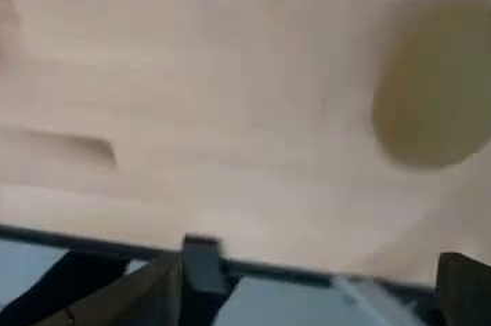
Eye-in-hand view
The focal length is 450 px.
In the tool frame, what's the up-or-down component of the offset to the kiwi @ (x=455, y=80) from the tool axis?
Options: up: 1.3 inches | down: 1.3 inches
up: 1.3 inches
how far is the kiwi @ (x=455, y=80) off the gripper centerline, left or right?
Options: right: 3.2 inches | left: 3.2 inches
right: 3.2 inches
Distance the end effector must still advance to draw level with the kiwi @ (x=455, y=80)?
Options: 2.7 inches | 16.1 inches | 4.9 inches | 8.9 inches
4.9 inches
